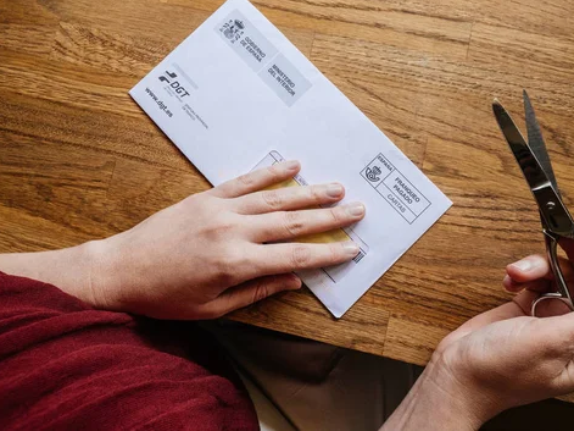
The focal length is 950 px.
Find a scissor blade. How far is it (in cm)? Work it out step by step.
Location: (538, 141)
Edge pixels: (523, 90), (557, 192)
Span in pixels = sqrt((557 - 523)^2 + (192 - 90)^2) = 108 px
Actual span: about 7.0 cm
Distance from the camera = focal length * actual span / span in pixels = 950 * 7.0 / 108 = 61.6 cm
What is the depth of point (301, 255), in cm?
64.5
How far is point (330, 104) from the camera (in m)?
0.671
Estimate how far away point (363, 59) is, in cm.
66.8
